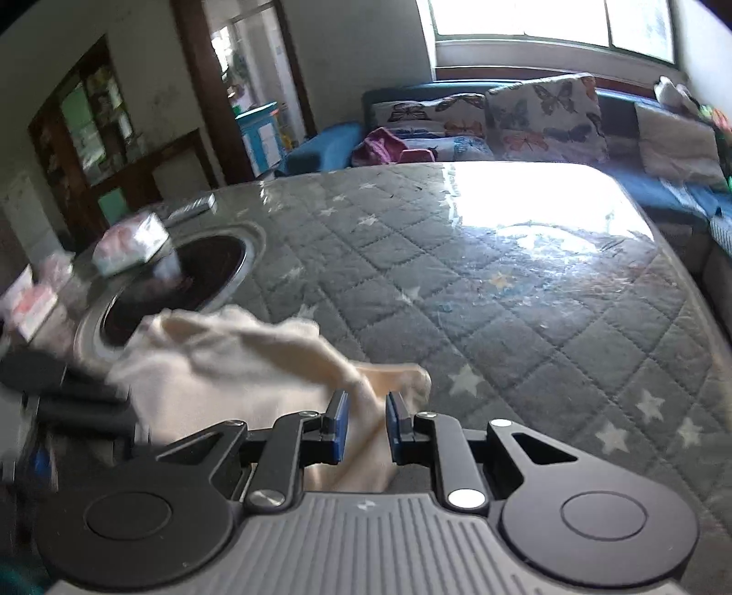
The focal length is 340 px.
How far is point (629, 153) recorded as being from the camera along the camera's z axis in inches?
50.30

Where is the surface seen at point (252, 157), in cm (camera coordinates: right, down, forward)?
(-107.5, -152.7, 287.2)

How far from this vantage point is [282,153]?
351.8cm

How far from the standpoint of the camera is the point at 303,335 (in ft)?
0.750

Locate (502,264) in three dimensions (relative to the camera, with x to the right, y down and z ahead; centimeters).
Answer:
(12.4, -4.8, 28.9)

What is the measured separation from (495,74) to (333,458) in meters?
2.345

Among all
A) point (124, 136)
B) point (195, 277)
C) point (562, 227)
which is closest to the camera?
point (562, 227)

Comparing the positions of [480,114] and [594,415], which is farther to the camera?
[480,114]

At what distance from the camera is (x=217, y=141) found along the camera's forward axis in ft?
7.030

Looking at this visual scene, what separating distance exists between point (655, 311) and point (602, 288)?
5.4cm

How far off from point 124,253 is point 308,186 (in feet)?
1.105

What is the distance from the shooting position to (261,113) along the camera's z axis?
2.848 m

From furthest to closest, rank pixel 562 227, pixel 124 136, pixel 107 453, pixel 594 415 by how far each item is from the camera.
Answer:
pixel 124 136, pixel 562 227, pixel 594 415, pixel 107 453

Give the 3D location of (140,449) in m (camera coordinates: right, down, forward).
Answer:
(-0.100, 0.059, 0.119)

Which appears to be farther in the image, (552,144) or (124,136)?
(124,136)

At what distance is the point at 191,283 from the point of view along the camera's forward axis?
0.388 metres

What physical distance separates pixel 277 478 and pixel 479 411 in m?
0.155

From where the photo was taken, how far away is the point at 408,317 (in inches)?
10.36

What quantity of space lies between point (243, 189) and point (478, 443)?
689 mm

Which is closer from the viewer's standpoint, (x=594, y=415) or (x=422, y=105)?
(x=594, y=415)

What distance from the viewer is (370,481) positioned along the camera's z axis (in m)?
0.147

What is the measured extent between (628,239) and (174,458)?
416 mm

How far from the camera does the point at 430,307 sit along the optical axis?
26.5 cm
